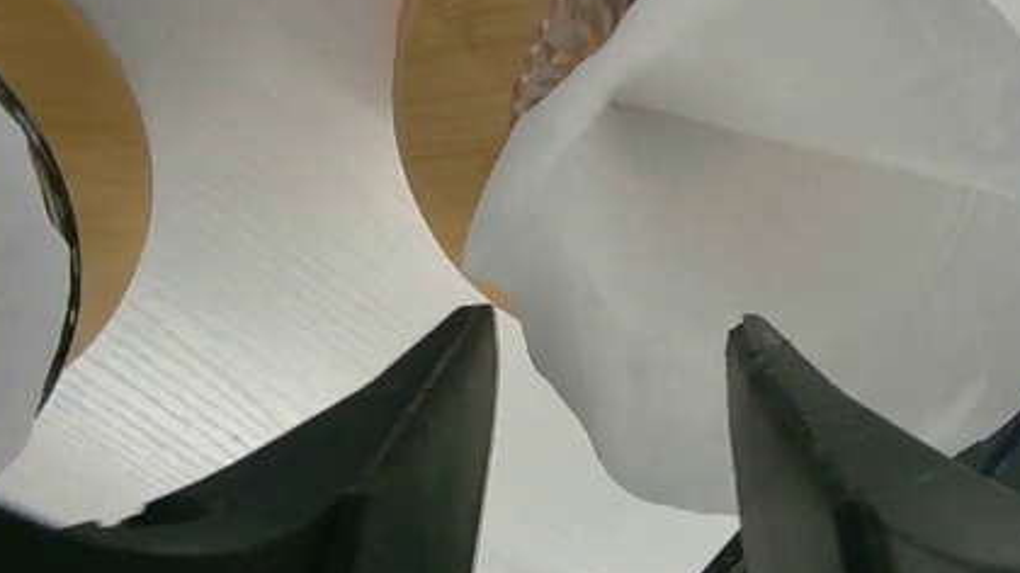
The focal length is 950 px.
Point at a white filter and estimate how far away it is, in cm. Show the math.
Pixel: (924, 171)
Edges: (595, 447), (1004, 19)
Apparent size = sqrt((1004 - 595)^2 + (447 - 19)^2) = 592 px
Physical size: about 8.7 cm
Distance from the camera = focal length * physical size / apparent size = 950 * 8.7 / 592 = 14.0 cm
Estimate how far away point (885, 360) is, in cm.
16.0
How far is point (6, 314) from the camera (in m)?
0.160
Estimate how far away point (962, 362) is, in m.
0.163
